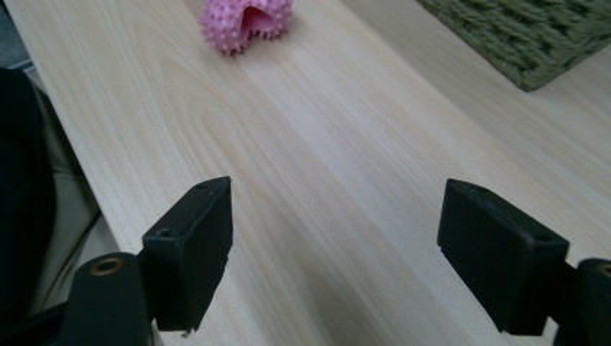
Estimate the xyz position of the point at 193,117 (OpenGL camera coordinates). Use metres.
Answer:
(-0.065, 0.032, -0.182)

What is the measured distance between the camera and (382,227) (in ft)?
0.500

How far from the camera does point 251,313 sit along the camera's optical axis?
13.9 cm

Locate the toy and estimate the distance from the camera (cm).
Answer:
[245,22], 19.3 cm

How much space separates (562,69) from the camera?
17.4 centimetres

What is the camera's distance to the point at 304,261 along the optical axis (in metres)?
0.147

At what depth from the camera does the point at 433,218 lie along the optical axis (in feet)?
0.503

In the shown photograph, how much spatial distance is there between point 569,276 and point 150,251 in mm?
86

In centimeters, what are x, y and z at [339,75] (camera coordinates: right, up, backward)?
(2.1, 5.9, -19.1)

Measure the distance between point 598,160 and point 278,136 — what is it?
16.8 centimetres

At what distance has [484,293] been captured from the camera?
77 millimetres

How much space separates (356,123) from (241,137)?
6.5 cm

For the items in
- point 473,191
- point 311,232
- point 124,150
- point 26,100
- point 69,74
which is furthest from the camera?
point 26,100

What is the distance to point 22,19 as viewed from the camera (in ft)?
0.715

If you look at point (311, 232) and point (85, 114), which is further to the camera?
point (85, 114)

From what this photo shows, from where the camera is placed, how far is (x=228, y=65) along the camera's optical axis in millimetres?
197

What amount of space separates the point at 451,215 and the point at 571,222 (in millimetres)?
105

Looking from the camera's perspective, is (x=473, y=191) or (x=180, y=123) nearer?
(x=473, y=191)
